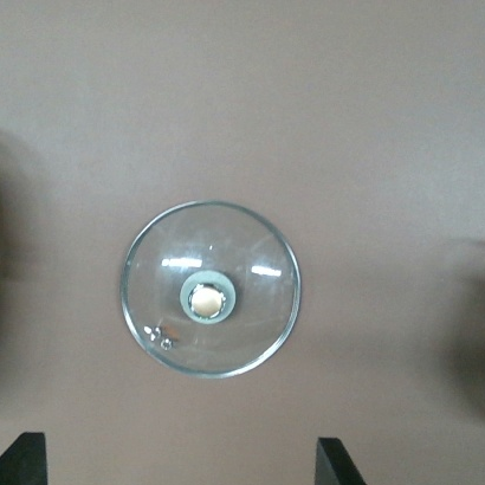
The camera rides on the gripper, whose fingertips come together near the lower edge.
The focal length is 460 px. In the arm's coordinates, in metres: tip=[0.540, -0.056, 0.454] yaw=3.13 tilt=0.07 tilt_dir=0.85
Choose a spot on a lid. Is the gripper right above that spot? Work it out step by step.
Lid: pixel (211, 289)
Where the gripper would land: (216, 294)
Gap right in the image ≈ -0.007 m
Gap up in the image ≈ 0.007 m
Image right, in the arm's axes = (cos(yaw), sin(yaw)) = (cos(3.13), sin(3.13)) = (-1.000, 0.012)
Image up, in the arm's axes = (-sin(yaw), cos(yaw)) = (-0.012, -1.000)
Move = gap right * image right + gap up * image up = -0.007 * (-1.000, 0.012) + 0.007 * (-0.012, -1.000) = (0.007, -0.007) m
New position = tip + move = (0.540, -0.056) + (0.007, -0.007) = (0.547, -0.063) m
Distance to move = sqrt(0.007^2 + (-0.007)^2) = 0.010 m
Lined up (within 0.02 m)? 0.010 < 0.02, so yes
